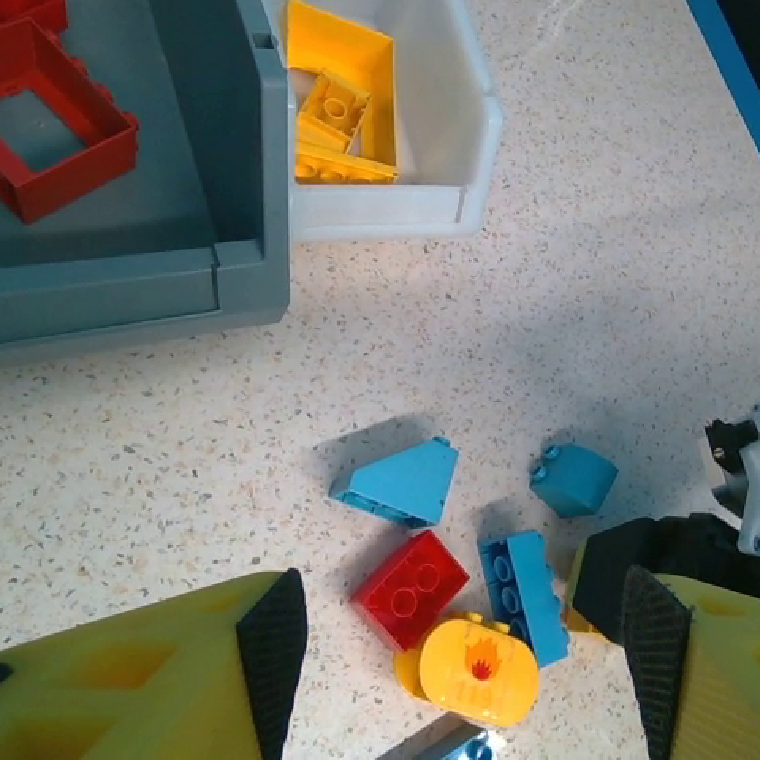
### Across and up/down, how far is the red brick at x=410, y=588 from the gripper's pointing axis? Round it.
Go 3 cm to the left and 14 cm down.

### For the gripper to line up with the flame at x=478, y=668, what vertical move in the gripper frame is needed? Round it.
Nudge it 17 cm down.

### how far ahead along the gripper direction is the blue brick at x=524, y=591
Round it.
Around 15 cm to go.

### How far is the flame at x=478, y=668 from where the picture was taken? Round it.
28 cm, roughly.

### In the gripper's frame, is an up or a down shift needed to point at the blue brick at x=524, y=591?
Move down.

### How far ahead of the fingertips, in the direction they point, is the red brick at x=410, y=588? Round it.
14 cm.

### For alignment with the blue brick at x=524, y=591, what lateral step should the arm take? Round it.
I'd say 3 cm to the right.

